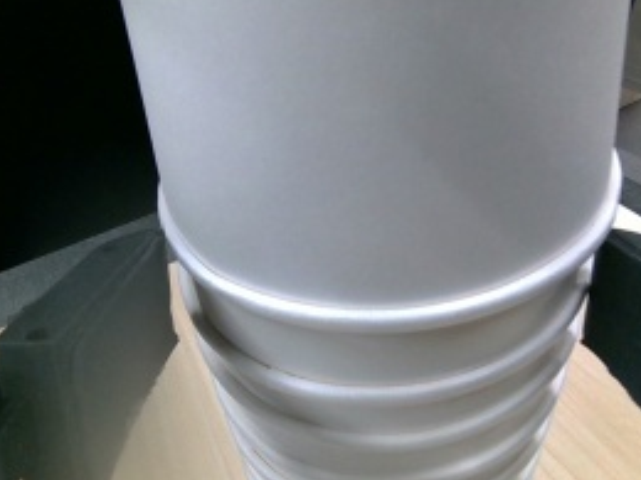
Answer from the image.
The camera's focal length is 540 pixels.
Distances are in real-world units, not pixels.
Can you measure the point at (x=447, y=279) to the point at (x=176, y=225)?
1.7 inches
Is the point at (x=176, y=225) more than 8 inches from where the picture was taken? True or false?
False
Could you estimate how far the point at (x=292, y=262) is from the camera?
2.7 inches
The point at (x=531, y=441) — depth?
4.3 inches
Range to the point at (x=440, y=200)?
2.5 inches
Report the depth value at the point at (x=447, y=279).
2.7 inches
Find the real distance, not the image one, between the point at (x=232, y=294) and the point at (x=198, y=156).
0.8 inches
